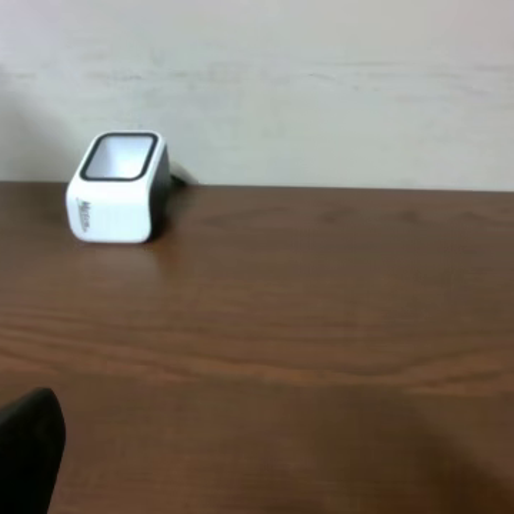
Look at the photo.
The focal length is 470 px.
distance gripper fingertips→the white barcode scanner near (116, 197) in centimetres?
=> 40.9 cm
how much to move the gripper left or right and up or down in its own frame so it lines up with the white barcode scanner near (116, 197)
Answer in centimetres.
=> left by 17.0 cm, down by 6.7 cm
